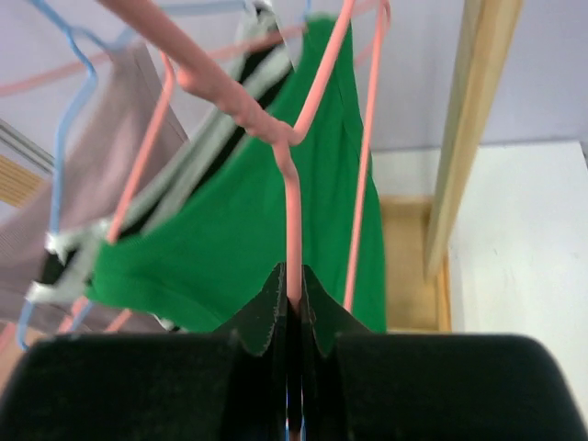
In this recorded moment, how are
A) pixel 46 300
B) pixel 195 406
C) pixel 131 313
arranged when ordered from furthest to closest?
pixel 131 313 > pixel 46 300 > pixel 195 406

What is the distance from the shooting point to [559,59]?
0.497 m

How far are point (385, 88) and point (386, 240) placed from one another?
25.1 centimetres

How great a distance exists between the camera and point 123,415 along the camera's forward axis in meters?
0.030

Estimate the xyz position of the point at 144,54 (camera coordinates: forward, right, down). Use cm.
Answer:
(36.6, -15.7, -17.5)

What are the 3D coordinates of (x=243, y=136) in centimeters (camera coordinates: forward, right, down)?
(33.0, -5.0, -8.1)

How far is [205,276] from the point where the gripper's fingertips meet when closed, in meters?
0.166

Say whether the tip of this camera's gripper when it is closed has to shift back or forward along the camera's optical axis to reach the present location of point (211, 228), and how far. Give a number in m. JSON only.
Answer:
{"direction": "forward", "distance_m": 0.126}

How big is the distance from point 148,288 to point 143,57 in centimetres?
25.0

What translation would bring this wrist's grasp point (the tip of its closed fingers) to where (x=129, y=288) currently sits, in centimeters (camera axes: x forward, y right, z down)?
(9.1, -11.1, 2.4)

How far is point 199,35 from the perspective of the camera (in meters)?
0.519

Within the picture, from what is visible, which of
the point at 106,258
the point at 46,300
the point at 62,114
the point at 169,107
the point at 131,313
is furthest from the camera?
the point at 62,114

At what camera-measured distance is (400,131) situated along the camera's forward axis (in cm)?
66.2

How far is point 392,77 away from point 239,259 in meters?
0.402

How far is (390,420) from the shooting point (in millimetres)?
29

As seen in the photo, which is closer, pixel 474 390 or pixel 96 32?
pixel 474 390

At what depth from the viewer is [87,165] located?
32.6 centimetres

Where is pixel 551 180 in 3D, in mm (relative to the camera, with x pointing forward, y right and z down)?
(603, 431, -75)

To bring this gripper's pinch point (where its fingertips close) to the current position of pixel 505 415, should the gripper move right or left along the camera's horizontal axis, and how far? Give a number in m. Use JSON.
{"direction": "right", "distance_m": 0.019}

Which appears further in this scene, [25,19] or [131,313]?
[25,19]

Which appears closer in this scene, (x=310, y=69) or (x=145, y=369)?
(x=145, y=369)

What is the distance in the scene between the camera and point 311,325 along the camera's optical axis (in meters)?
0.083

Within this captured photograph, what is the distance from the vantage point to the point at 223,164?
12.90 inches

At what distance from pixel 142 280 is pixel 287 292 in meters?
0.173

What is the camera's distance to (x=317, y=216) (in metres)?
0.394

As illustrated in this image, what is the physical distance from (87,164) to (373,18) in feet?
1.283

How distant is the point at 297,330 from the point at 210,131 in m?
0.255
